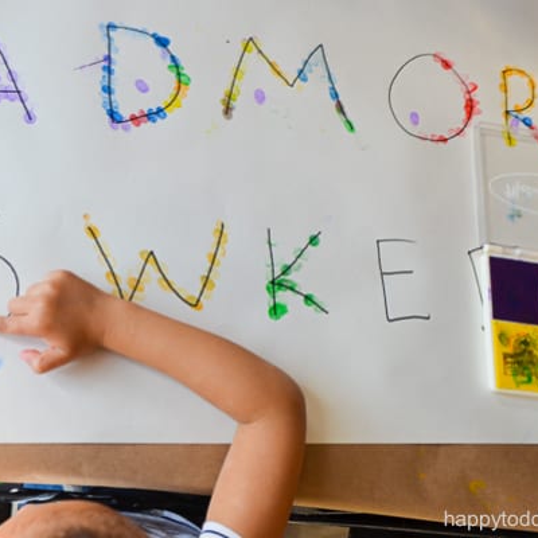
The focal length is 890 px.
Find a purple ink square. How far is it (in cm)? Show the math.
Location: (517, 291)
Edge pixels: (502, 258), (534, 324)
Size in the image = sqrt((534 - 502)^2 + (324 - 258)^2) = 73 px
True size ≈ 6.2 cm
Depth = focal length * true size / size in the image = 890 * 6.2 / 73 = 75.6 cm
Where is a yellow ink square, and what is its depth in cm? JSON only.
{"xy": [522, 357], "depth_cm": 74.5}
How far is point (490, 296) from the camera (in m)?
0.754
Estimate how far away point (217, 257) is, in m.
0.703
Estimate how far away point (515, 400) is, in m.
0.738
